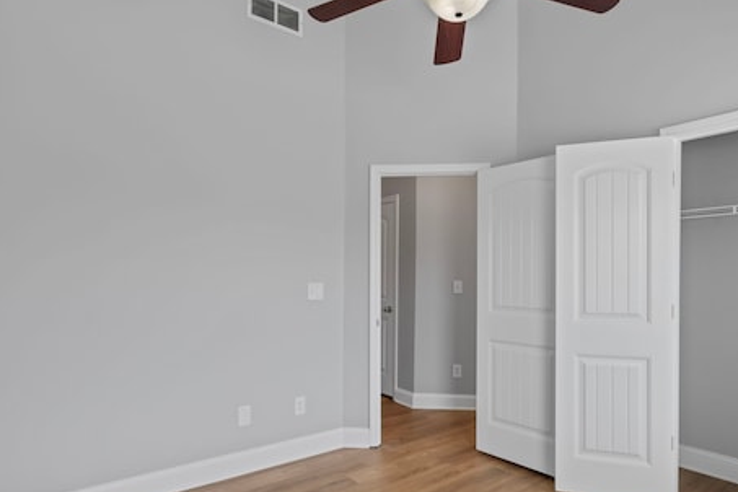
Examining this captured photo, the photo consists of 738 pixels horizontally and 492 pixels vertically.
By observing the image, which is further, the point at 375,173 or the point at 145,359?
the point at 375,173

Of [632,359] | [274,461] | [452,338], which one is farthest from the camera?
[452,338]

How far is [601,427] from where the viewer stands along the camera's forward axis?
264cm

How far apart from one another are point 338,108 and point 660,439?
3.05m

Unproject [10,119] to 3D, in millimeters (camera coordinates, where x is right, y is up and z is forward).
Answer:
(-1740, 605, 2484)

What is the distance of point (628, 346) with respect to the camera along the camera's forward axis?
2.59 m

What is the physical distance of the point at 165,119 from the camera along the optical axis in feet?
9.69

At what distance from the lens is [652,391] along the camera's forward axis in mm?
2510

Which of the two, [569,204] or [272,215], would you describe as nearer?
[569,204]

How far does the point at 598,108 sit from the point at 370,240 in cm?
184

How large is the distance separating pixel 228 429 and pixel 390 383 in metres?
2.18

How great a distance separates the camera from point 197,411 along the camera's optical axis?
116 inches

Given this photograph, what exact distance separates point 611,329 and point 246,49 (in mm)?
2914

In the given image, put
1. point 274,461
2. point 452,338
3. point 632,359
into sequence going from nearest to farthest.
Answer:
point 632,359
point 274,461
point 452,338

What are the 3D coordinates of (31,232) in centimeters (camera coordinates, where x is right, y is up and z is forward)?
(-169, 6, 251)

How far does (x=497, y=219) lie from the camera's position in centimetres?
333

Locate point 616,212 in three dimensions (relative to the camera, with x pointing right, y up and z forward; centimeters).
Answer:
(143, 19, 267)

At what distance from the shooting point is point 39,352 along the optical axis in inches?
97.7

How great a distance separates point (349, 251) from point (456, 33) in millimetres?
1859

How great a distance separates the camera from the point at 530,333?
3.09 m

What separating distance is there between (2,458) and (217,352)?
113 centimetres

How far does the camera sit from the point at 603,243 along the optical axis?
270cm
